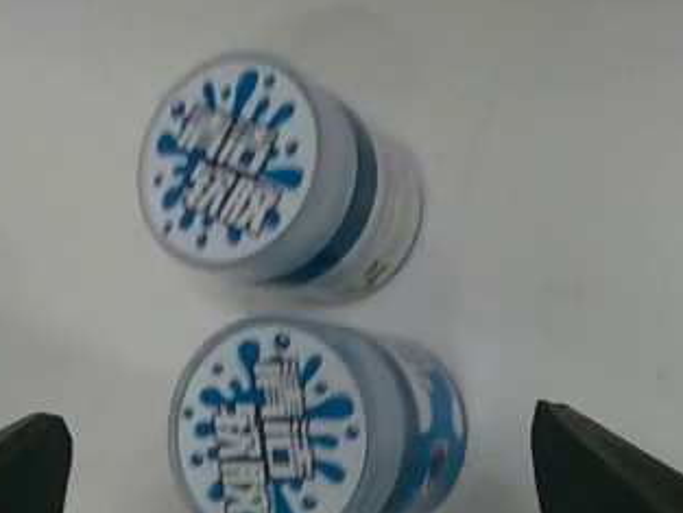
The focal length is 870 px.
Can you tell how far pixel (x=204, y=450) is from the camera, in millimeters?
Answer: 231 mm
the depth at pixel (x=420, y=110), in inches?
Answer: 11.7 in
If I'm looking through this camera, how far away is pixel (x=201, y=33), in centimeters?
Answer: 34.8 cm
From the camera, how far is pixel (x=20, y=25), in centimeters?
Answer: 40.0 cm
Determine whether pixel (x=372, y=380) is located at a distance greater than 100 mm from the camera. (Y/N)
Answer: Y
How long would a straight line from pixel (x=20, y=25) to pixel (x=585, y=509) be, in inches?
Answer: 14.3 in
